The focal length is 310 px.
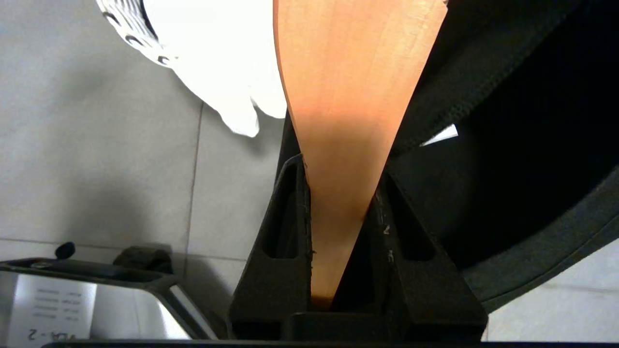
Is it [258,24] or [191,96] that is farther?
[191,96]

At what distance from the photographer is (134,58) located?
0.640 m

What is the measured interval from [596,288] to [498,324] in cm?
19.6

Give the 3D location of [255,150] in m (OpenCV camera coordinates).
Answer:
(-0.114, -0.045, 0.619)

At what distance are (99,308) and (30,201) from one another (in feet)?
1.396

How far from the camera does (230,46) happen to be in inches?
11.67

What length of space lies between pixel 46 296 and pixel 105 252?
0.264 meters

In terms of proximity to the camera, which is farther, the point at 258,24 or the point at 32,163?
the point at 32,163

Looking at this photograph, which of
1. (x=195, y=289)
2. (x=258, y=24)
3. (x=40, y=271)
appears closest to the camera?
(x=258, y=24)

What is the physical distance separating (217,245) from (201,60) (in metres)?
0.404

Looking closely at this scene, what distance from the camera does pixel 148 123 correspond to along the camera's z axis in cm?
63.0

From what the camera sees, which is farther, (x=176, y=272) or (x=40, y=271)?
(x=176, y=272)

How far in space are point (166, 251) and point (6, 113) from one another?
0.446 metres

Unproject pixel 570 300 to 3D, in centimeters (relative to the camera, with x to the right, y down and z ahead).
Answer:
(48.6, 24.1, 58.4)

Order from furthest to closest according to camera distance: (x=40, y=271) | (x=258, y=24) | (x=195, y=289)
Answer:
(x=195, y=289) → (x=40, y=271) → (x=258, y=24)

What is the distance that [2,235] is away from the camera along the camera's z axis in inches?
24.54

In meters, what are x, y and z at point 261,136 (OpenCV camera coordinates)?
(-0.101, -0.073, 0.621)

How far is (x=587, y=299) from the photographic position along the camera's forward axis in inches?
22.95

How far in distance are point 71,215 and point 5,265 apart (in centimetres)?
26.3

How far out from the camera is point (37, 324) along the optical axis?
366 mm

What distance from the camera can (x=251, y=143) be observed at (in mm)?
621

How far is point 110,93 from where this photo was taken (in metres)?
0.637

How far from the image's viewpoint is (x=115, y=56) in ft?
2.103
